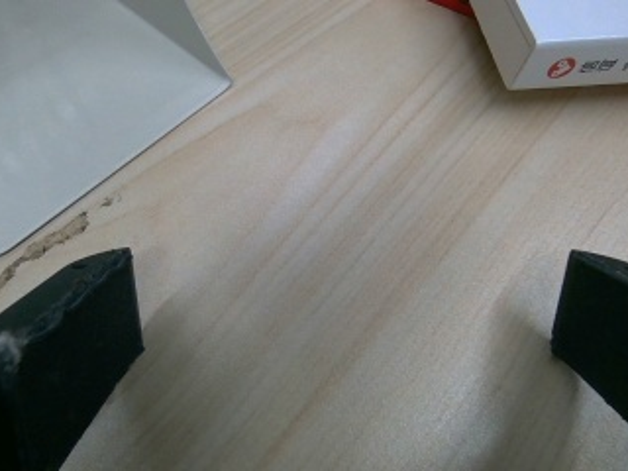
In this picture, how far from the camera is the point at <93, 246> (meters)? It's about 0.105 meters away.
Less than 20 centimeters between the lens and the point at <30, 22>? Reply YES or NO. YES
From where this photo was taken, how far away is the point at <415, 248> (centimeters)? Roughly 10.7 centimeters from the viewpoint.
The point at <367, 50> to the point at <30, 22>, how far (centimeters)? approx 11.4 centimeters
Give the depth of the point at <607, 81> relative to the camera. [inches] Its depth is about 4.6 inches.
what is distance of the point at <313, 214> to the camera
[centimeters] 11.1 centimeters.
